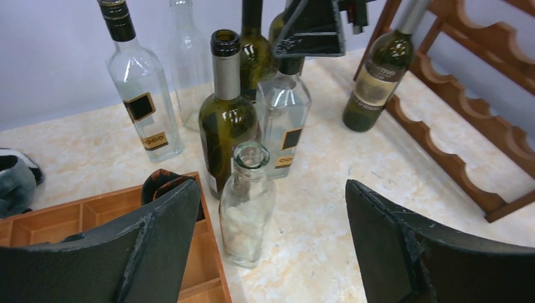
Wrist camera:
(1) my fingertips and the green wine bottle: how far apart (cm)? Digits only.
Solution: 41
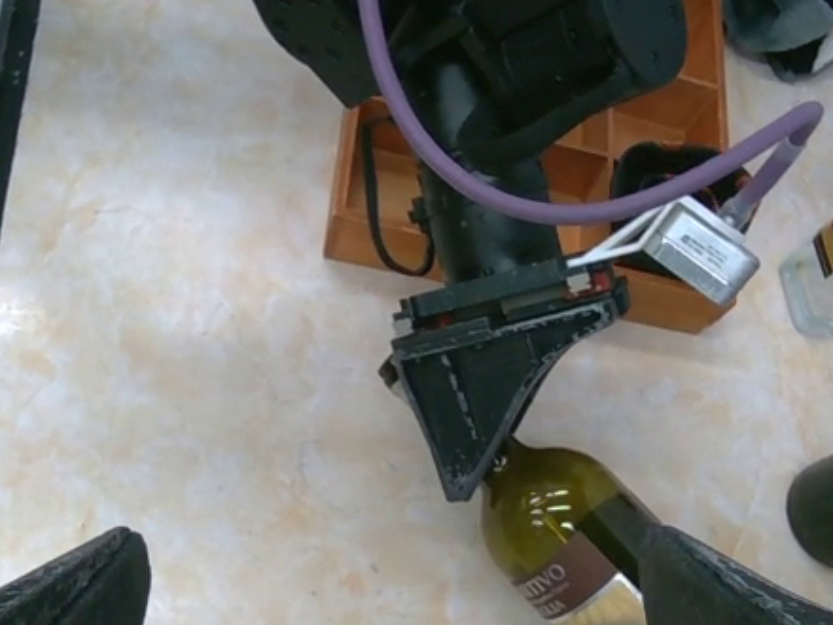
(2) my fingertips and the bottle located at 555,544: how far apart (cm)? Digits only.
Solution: 24
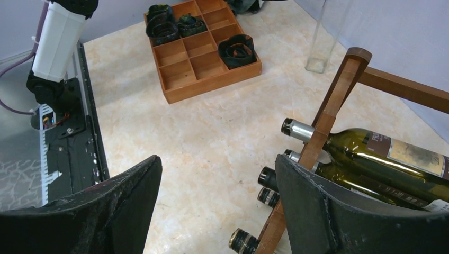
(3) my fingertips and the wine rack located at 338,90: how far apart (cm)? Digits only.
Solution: 21
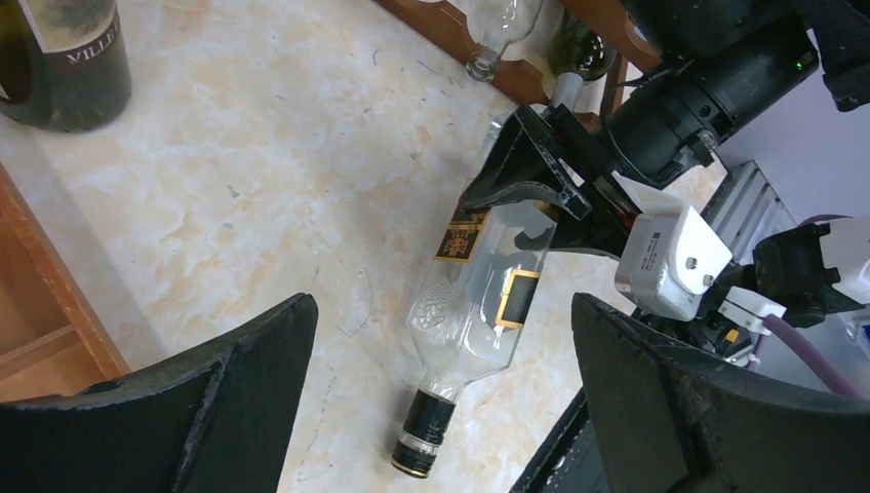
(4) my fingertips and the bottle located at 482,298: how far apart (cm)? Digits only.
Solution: 16
